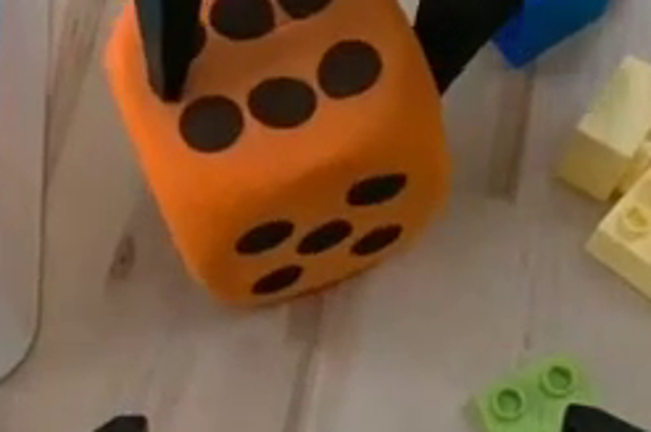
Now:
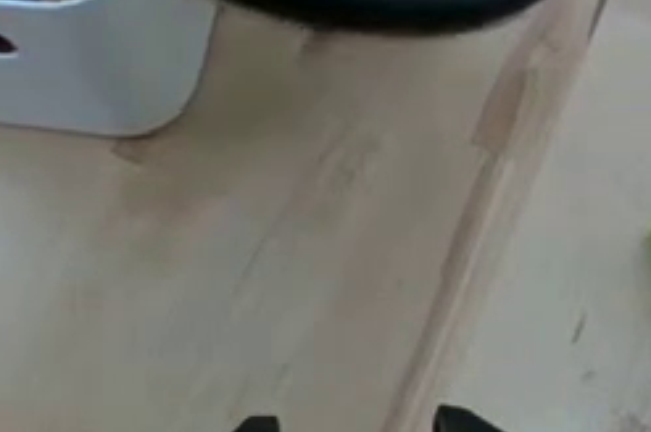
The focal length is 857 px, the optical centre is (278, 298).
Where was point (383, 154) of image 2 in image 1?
[202, 368]
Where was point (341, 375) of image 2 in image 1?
out of view
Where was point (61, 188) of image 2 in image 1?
out of view
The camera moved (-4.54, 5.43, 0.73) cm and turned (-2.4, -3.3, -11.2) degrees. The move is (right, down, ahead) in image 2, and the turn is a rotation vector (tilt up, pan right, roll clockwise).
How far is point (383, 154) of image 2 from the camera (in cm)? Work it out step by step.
Same point in image 1: (202, 368)
Lens distortion: small
With the camera's turn undone = (202, 368) rotated by (2.4, 3.3, 11.2) degrees = (243, 321)
Parallax in y = 321 − 154 = 167 px
Pixels from centre = 321 − 298 = 23 px
Depth = (focal length × move down − pixels from centre × move ahead) / parallax = (857 × 5.43 − 23 × 0.73) / 167 = (4653.51 − 16.79) / 167 = 4636.72 / 167 = 27.8 cm
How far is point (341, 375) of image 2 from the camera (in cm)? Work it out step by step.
Same point in image 1: out of view, so can't triangulate
Depth ≈ 25.5 cm
